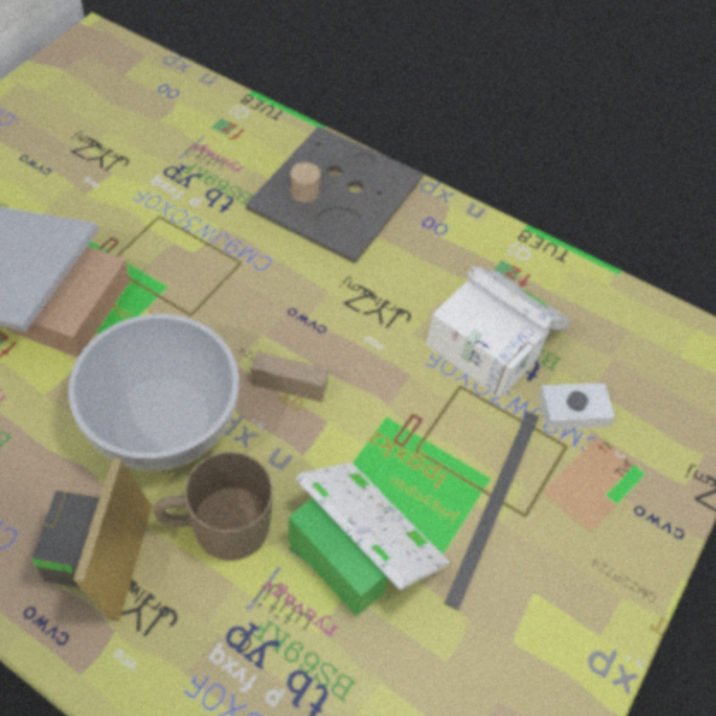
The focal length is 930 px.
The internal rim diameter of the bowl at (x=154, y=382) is 14.1 centimetres.
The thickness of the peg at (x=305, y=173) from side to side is 3.3 centimetres.
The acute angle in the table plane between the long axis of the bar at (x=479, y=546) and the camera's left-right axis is 65°.
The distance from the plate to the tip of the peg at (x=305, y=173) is 3.0 centimetres.
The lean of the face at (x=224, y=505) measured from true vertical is 90°.
